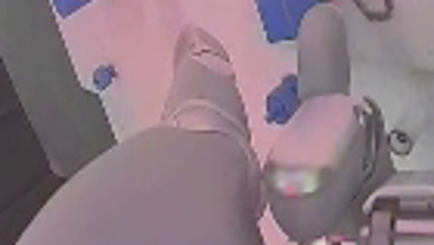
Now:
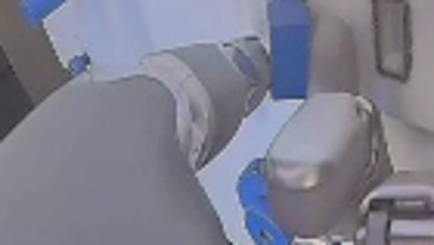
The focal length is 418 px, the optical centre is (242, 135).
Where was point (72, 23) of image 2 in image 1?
[100, 24]
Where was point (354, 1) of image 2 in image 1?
out of view
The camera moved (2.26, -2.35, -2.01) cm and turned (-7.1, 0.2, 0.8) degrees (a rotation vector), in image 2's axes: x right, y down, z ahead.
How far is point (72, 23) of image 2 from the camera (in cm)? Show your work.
Same point in image 1: (100, 24)
Lens distortion: too large to triangulate
Estimated depth ≈ 27.8 cm
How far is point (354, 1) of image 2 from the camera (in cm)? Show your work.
Same point in image 1: out of view, so can't triangulate
Estimated depth ≈ 12.0 cm
